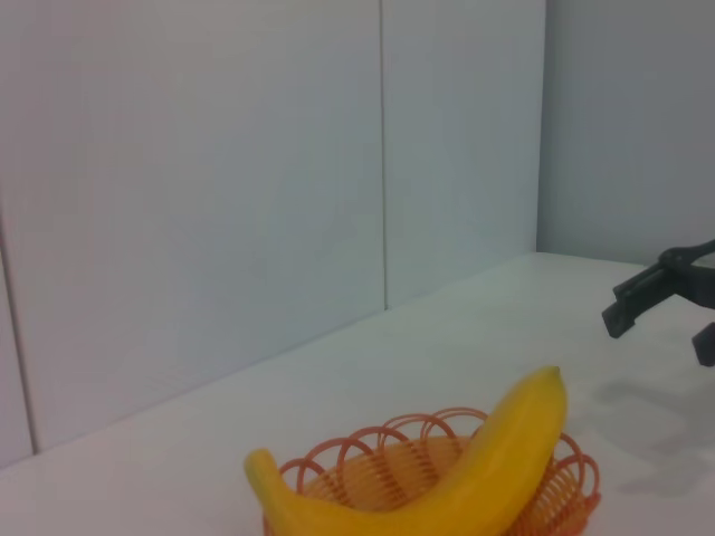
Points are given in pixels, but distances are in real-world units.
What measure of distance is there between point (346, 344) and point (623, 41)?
22.31 inches

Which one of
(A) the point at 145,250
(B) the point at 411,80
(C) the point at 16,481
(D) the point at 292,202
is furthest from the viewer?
(B) the point at 411,80

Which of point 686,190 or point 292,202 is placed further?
point 686,190

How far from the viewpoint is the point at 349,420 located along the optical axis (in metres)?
0.502

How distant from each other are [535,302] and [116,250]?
1.575ft

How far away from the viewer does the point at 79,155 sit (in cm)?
44.7

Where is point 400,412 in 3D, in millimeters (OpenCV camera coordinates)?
(38, 107, 514)

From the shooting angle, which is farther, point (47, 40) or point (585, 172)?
point (585, 172)

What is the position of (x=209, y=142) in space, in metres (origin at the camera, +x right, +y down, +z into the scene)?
(-0.108, -0.099, 0.524)

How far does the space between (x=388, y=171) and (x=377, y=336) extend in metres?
0.173

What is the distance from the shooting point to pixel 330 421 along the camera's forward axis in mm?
502

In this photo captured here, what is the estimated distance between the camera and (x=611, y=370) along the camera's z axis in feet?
1.913

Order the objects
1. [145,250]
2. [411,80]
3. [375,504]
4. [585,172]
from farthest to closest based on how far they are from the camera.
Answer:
1. [585,172]
2. [411,80]
3. [145,250]
4. [375,504]

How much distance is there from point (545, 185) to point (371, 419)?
0.614m

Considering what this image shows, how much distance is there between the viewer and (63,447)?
47.5 cm

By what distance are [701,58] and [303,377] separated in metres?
0.639

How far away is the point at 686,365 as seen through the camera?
590mm

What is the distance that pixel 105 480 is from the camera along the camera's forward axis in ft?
1.420

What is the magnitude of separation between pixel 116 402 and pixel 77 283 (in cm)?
9.9

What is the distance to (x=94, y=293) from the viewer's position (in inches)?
18.63

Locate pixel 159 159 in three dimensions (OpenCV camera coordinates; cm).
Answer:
(-13.7, -8.1, 49.3)

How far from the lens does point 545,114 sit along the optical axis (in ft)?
3.212

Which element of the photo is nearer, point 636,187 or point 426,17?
point 426,17
